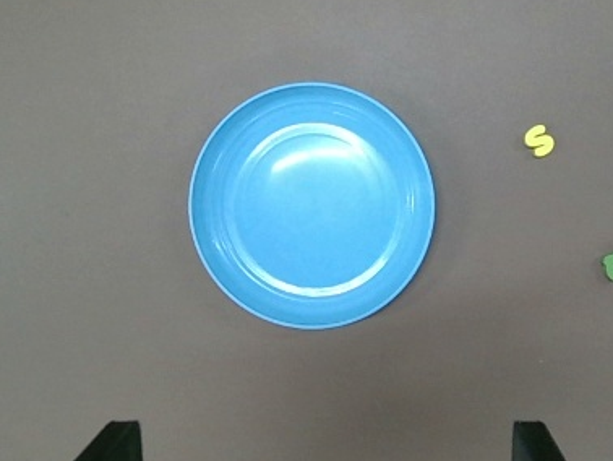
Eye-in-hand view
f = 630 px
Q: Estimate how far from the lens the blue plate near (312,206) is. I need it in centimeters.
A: 52.2 cm or so.
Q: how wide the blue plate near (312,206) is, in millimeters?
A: Looks like 199 mm.
